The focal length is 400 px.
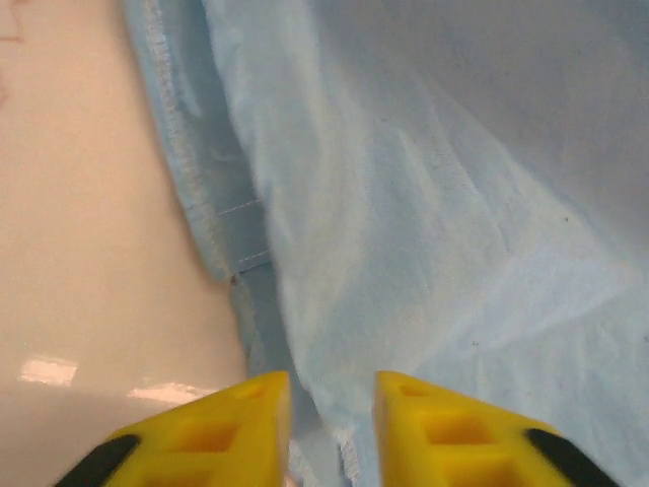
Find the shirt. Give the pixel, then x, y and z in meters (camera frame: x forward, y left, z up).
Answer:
(406,203), at (0.181, -0.037, 0.018)

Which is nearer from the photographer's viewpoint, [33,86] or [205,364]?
[33,86]

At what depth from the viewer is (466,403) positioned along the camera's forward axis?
73 mm

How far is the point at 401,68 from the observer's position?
178 mm

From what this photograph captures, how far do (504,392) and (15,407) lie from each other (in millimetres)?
221

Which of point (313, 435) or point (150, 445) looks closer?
point (150, 445)

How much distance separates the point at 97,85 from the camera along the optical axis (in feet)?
0.457

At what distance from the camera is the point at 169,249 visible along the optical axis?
6.00 inches

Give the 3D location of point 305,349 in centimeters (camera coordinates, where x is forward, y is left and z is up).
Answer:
(17.3, 0.8, -4.6)

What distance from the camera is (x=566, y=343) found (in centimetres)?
22.8

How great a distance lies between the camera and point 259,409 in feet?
0.237

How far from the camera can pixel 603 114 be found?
0.222 meters

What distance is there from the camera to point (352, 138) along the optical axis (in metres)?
0.170

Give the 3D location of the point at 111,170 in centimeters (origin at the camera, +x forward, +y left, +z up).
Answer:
(14.3, 7.7, 2.6)

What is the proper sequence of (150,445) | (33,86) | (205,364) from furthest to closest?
(205,364)
(33,86)
(150,445)

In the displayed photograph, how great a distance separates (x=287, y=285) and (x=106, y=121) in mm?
91

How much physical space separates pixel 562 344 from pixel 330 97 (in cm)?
18.9

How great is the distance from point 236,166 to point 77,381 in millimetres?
99
